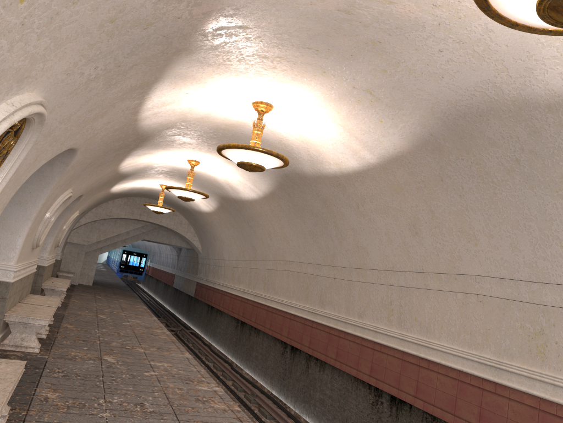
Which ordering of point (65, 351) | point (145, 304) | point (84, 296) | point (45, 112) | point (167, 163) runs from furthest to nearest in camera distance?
1. point (145, 304)
2. point (84, 296)
3. point (167, 163)
4. point (65, 351)
5. point (45, 112)

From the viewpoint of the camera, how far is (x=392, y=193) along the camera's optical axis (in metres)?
7.03

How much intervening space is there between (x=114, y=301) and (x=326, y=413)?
9.78 m

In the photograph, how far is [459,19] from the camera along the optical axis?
3899 mm

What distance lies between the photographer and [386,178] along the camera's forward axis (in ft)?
22.7

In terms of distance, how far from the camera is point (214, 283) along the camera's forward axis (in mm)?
18505

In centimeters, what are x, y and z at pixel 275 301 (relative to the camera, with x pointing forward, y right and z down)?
(1241, -15, 229)

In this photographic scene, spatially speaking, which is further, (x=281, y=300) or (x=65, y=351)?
(x=281, y=300)

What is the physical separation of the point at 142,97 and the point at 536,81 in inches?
160

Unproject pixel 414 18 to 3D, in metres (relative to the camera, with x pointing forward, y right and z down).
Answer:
(4.05, 1.11, -1.60)

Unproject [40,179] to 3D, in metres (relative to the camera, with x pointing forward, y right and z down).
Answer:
(6.95, -3.43, -0.45)

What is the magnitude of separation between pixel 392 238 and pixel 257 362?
6.96 metres

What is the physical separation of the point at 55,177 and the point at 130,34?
4.05m

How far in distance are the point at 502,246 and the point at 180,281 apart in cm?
2132

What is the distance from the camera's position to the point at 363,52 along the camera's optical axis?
188 inches

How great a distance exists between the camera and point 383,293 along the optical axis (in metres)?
8.01

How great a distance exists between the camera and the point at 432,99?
199 inches

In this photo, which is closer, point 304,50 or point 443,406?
point 304,50

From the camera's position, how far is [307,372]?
10.3 m

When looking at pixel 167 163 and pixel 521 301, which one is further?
pixel 167 163

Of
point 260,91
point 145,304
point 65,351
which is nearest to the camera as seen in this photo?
point 260,91

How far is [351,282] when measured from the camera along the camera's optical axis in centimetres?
902

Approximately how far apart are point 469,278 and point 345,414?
3.87 metres
